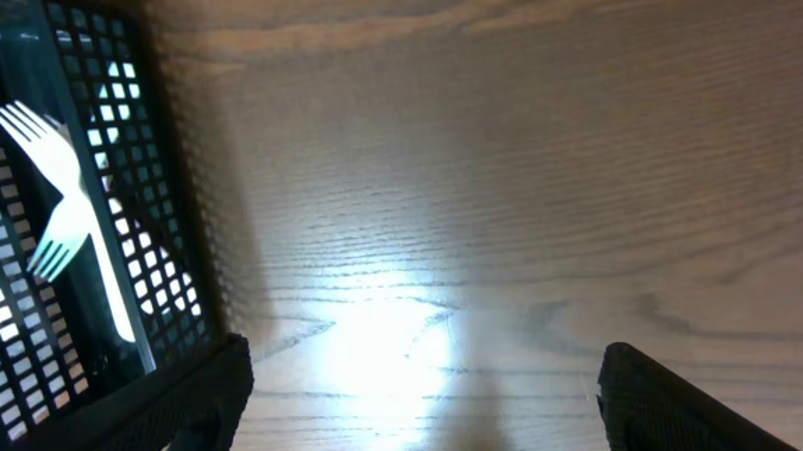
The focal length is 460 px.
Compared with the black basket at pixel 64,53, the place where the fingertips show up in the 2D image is lower.
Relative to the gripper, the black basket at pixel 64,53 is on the left.
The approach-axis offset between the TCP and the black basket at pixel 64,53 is 163 mm.
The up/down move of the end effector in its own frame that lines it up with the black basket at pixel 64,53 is 48 mm up.
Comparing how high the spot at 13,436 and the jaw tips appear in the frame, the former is lower.
